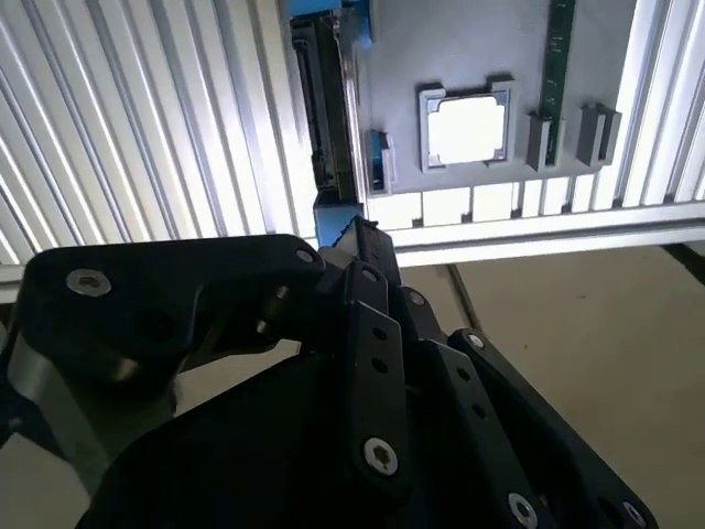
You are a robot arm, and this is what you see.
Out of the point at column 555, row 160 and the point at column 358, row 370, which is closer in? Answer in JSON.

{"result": "point at column 358, row 370"}

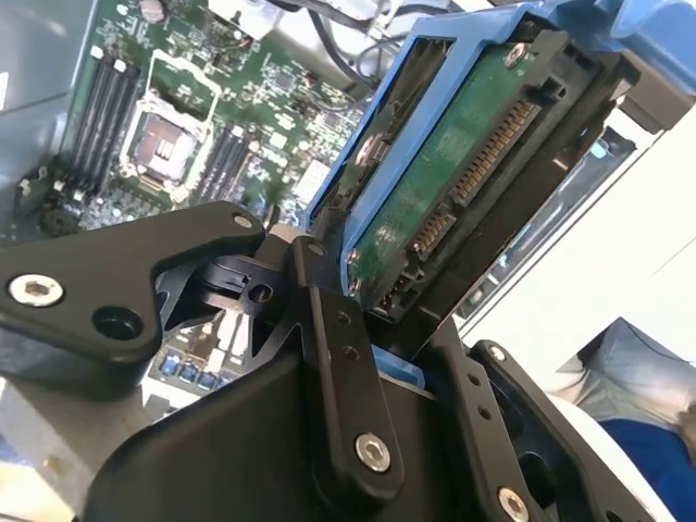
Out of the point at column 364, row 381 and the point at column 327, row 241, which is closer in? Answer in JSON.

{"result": "point at column 364, row 381"}

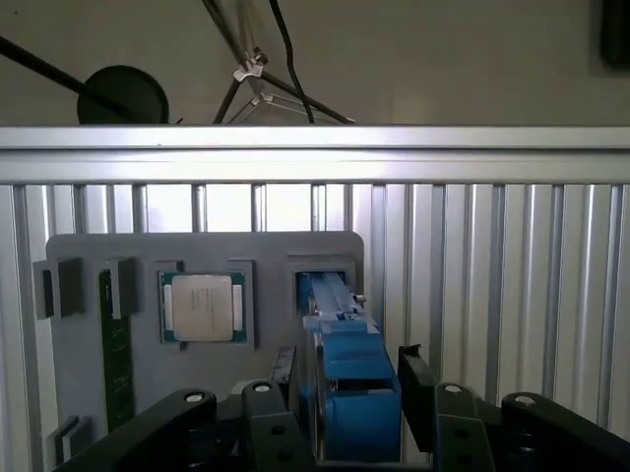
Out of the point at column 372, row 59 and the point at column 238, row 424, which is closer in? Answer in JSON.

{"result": "point at column 238, row 424"}

